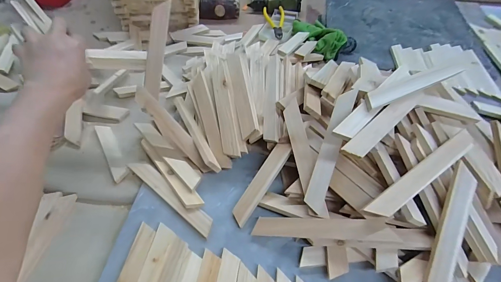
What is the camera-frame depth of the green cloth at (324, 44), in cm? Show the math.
Edge pixels: (293, 21), (340, 50)
Actual size parallel to the image plane ≈ 14.0 cm
Apparent size = √((340 − 293)² + (50 − 21)²) = 55 px
Focal length ≈ 280 px
Depth = focal length × actual size ÷ apparent size = 280 × 14.0 ÷ 55 = 71.3 cm
